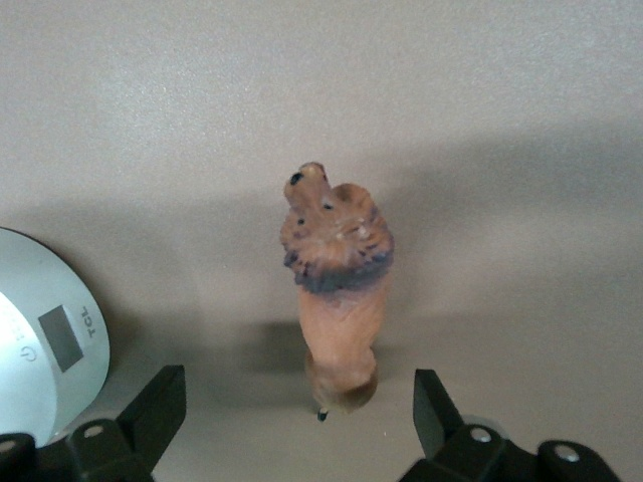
What's the z-distance of the lion statue near 336,292 from the camera (centimetres)? No need to be exact.
Answer: 11
What depth does the camera see point 100,284 at (centimetres)? No need to be exact.
Answer: 19
How far away from the viewer does point 394,313 sit (centimetres)? No need to be exact.
Answer: 18
